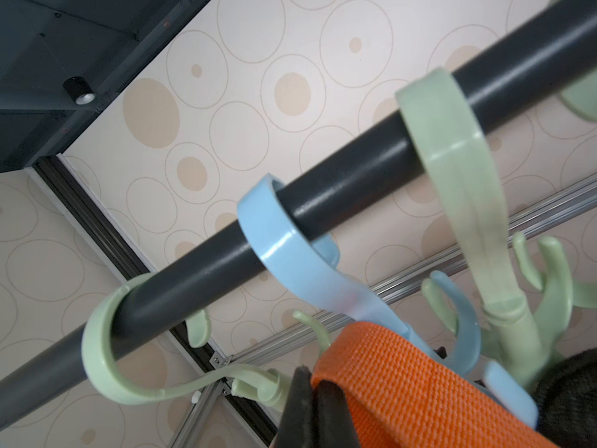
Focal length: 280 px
Operator: distance from camera to the surface at (x=47, y=286)?
Robot: 47.3 centimetres.
Operator: Say whether the hooks at (x=289, y=248) is located less than 12 centimetres from the camera that shot this. Write 1 for yes and 0 for no.
Robot: 1
Operator: Estimate the distance between the camera and the surface at (x=372, y=358).
Robot: 8.7 centimetres.
Operator: depth check: the surface at (x=214, y=404) vs the strap at (x=416, y=388), which is farther
Robot: The surface at (x=214, y=404).
Operator: what depth is the surface at (x=526, y=2) at
Robot: 34.7 centimetres.
Operator: Measure the surface at (x=526, y=2) to the rail at (x=351, y=169), straight line.
Robot: 46.8 centimetres.
Operator: So how far away from us is the surface at (x=476, y=110) in this picture?
Robot: 6.6 centimetres.
